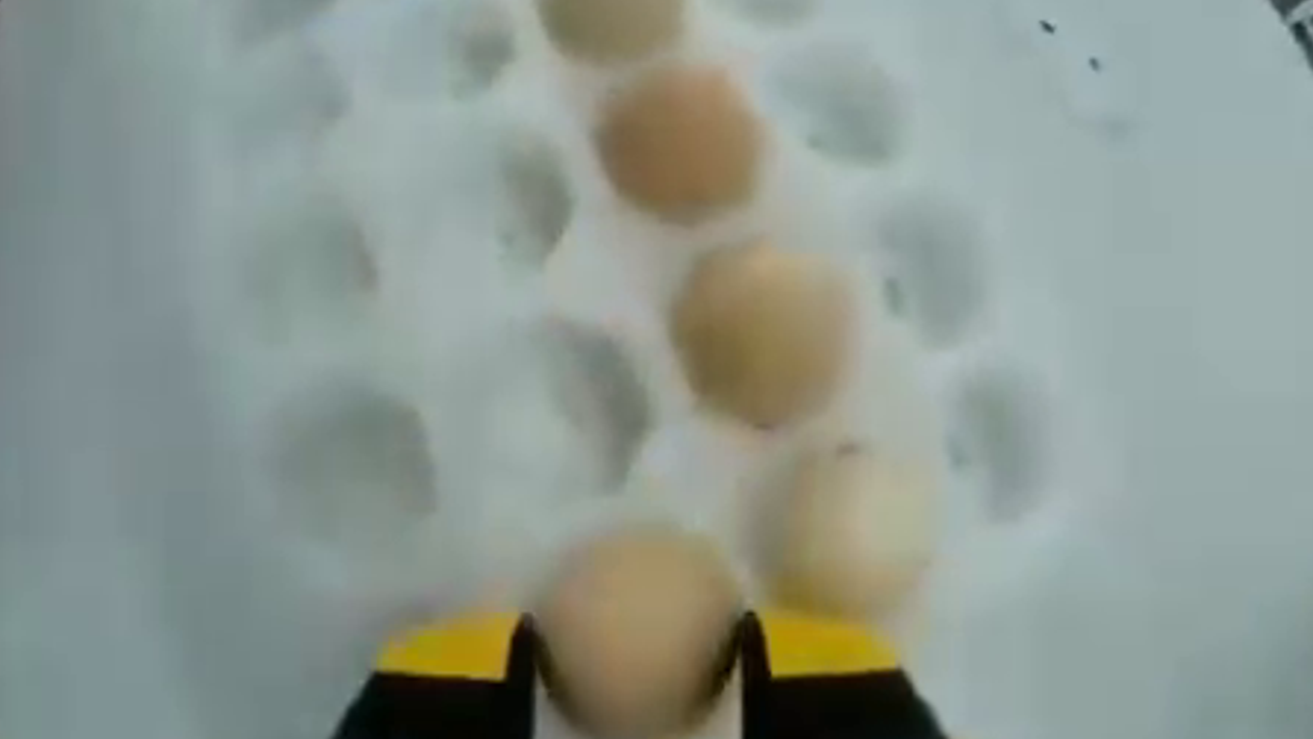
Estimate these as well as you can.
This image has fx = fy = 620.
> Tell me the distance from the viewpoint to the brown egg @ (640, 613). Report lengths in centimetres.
Approx. 9.9 centimetres.
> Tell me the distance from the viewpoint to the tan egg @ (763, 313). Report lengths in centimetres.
Approx. 13.3 centimetres.
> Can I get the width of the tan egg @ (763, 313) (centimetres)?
Approx. 4.2 centimetres.
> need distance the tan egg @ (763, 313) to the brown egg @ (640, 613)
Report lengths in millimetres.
Approx. 68 millimetres.
